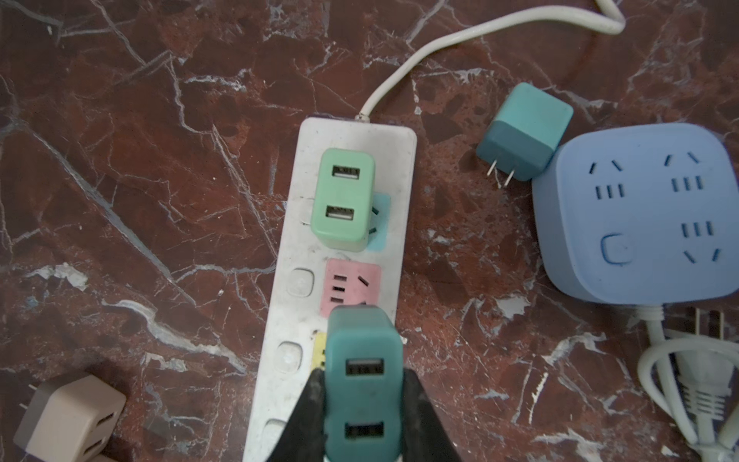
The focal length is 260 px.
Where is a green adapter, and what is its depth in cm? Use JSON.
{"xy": [342, 206], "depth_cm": 11.8}
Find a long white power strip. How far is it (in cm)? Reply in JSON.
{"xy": [296, 321], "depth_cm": 15.9}
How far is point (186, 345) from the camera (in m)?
0.194
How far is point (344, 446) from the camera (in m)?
0.062
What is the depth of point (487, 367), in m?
0.175
